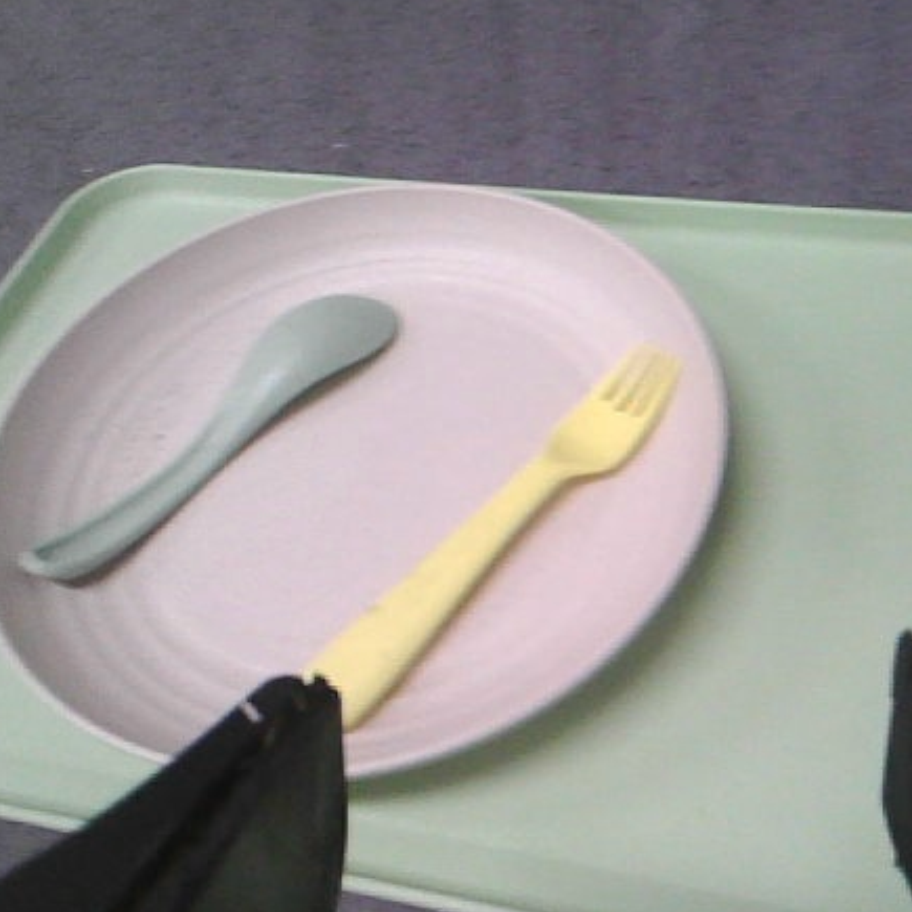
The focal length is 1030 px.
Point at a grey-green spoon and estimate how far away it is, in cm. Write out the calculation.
Position in the image: (326, 336)
Edges: (30, 571), (372, 300)
Apparent size = √((372 − 30)² + (571 − 300)²) = 436 px
True size ≈ 14.1 cm
Depth = focal length × true size / apparent size = 1030 × 14.1 / 436 = 33.3 cm
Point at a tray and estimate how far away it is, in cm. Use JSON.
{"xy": [684, 814], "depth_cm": 26.1}
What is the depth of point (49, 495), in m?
0.32
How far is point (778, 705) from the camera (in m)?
0.28
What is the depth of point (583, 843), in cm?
25.8
